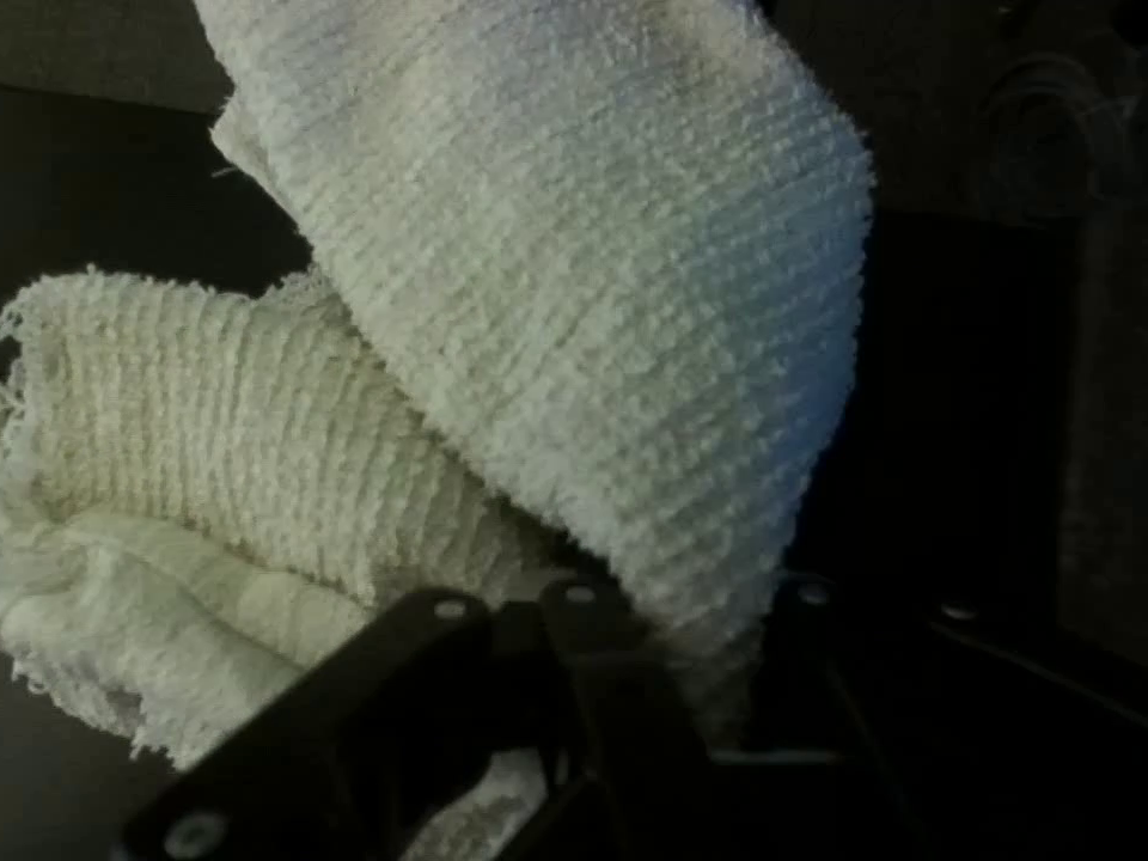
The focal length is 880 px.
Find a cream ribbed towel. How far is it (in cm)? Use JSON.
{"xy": [563, 171], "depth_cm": 13.6}
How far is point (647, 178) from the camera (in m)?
0.14
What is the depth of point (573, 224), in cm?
13.4
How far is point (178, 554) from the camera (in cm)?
16.2
